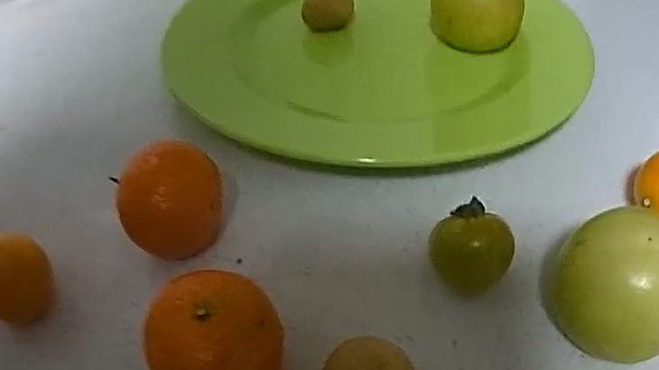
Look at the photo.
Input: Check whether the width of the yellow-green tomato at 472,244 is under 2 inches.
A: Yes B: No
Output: A: Yes
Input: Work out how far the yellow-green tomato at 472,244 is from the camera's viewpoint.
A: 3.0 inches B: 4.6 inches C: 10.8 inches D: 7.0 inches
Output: D: 7.0 inches
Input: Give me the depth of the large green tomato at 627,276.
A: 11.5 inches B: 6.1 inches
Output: B: 6.1 inches
